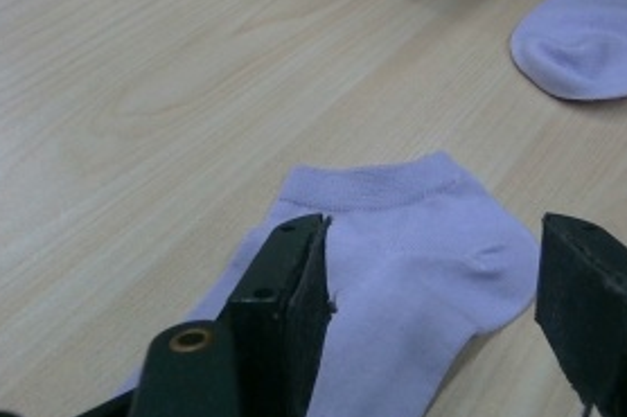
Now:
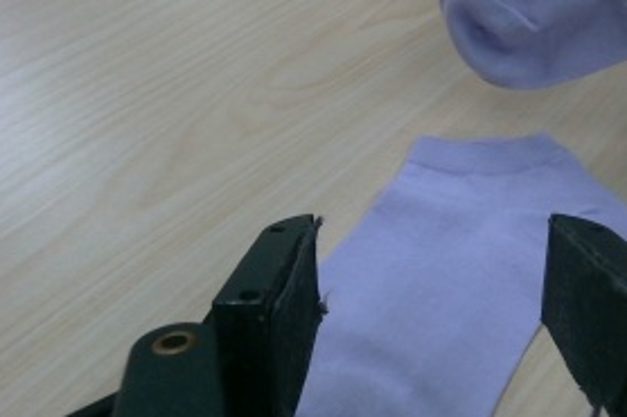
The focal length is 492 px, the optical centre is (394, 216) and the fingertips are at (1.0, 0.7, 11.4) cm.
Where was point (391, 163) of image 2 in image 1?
[260, 202]
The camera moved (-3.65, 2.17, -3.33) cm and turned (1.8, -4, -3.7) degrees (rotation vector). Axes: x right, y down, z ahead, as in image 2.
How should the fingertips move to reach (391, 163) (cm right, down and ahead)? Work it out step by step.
Match in image 1: (260, 202)
Lens distortion: small
Without the rotation = (260, 202) rotated by (-1.8, 4, 3.7) degrees = (297, 210)
Shift in x = 297 - 391 = -94 px
Pixels from centre = 297 - 394 = -97 px
Depth = (focal length × move right - pixels from centre × move ahead) / shift = (492 × (-3.65) - (-97) × (-3.33)) / (-94) = (-1795.8 - 323.01) / (-94) = -2118.81 / (-94) = 22.5 cm
Right of the camera = (x - centre x) × depth / focal length = (391 - 394) × 22.5 / 492 = -0.1 cm
Down from the camera = (y - centre y) × depth / focal length = (163 - 216) × 22.5 / 492 = -2.4 cm
From the fingertips = (right, down, depth) - fingertips = (-0.1, -2.4, 22.5) - (1.0, 0.7, 11.4) = (-1.1, -3.1, 11.1) cm
Between the fingers? no
